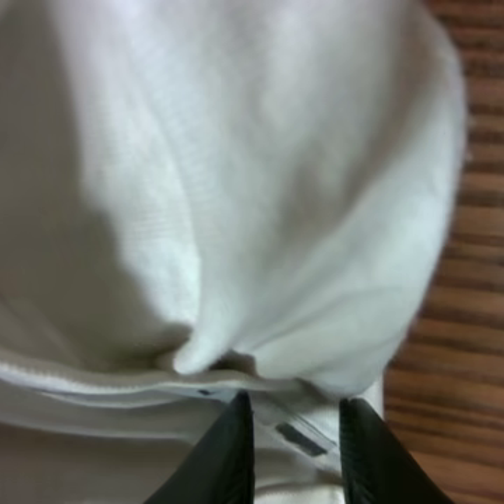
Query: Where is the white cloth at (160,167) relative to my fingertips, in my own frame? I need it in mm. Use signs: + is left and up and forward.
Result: [26, 51, 9]
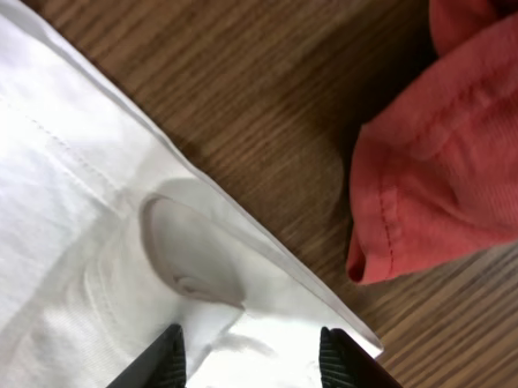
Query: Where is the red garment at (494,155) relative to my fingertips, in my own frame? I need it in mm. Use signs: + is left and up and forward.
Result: [-52, 47, 9]
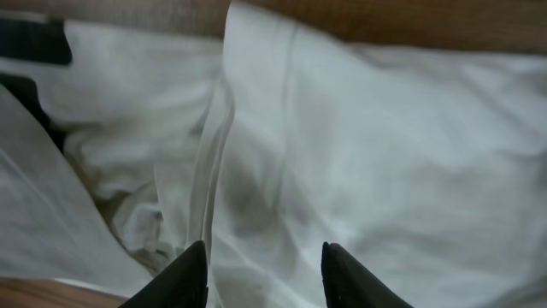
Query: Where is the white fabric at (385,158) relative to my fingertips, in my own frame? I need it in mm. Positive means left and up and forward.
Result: [-51, 18, 40]
